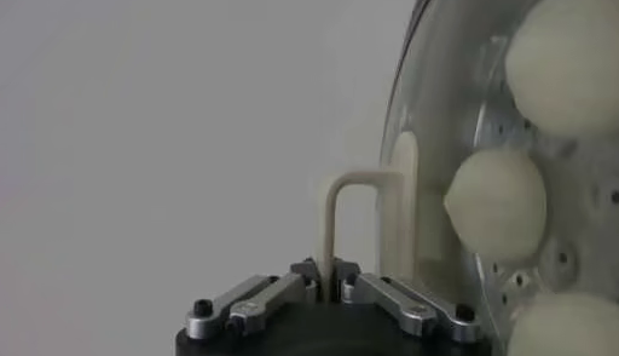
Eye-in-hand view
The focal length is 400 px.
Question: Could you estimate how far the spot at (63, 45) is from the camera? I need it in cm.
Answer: 42

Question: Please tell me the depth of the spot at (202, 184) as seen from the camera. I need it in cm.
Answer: 44

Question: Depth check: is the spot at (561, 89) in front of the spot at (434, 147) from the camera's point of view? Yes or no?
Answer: Yes

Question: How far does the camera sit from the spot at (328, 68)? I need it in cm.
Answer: 45

